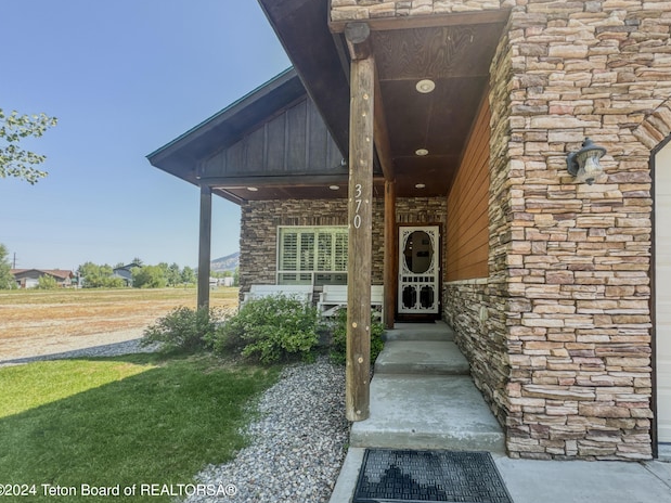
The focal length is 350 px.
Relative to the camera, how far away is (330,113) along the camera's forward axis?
156 inches

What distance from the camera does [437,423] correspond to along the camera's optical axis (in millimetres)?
2495

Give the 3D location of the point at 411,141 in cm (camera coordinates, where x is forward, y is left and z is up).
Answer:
(451, -99, 143)

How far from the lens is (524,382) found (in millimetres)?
2265

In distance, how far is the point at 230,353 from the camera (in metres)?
5.23

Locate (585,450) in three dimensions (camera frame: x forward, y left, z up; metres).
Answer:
(2.19, -1.61, -1.28)

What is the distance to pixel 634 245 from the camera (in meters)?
2.23

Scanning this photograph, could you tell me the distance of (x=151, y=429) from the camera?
2.87m

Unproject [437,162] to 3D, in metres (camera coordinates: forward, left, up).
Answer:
(5.19, -1.53, 1.34)

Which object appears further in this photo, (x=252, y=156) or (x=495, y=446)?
(x=252, y=156)

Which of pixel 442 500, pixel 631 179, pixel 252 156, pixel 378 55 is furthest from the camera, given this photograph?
pixel 252 156

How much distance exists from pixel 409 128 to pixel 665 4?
2297 mm

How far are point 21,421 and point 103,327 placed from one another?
6.86 meters

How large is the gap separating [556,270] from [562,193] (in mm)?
516

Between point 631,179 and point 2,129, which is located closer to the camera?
point 631,179

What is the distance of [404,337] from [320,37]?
397 cm

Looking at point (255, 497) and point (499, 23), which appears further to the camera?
point (499, 23)

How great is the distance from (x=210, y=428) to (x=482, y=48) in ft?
12.4

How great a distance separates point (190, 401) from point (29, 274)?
205ft

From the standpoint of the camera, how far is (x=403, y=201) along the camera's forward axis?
7.27m

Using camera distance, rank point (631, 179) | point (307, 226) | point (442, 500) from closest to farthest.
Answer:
point (442, 500) → point (631, 179) → point (307, 226)

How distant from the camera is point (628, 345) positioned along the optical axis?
7.22 feet

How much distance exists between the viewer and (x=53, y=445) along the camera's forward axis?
8.61 ft
